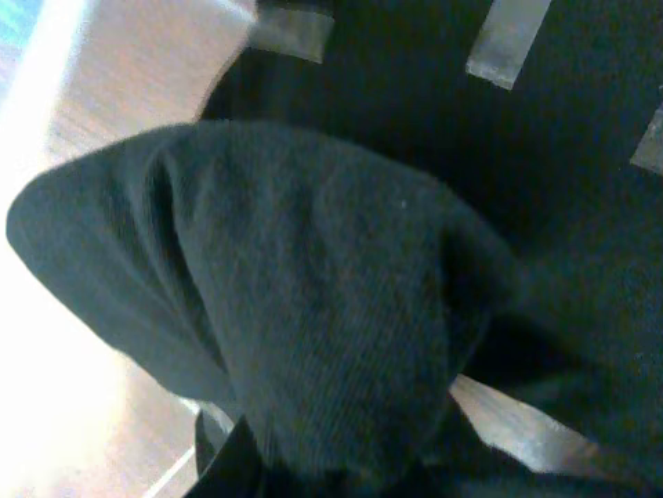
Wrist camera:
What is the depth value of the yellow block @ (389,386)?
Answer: No yellow block in view.
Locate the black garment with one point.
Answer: (316,289)
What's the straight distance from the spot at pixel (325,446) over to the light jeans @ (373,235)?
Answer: No light jeans in view.
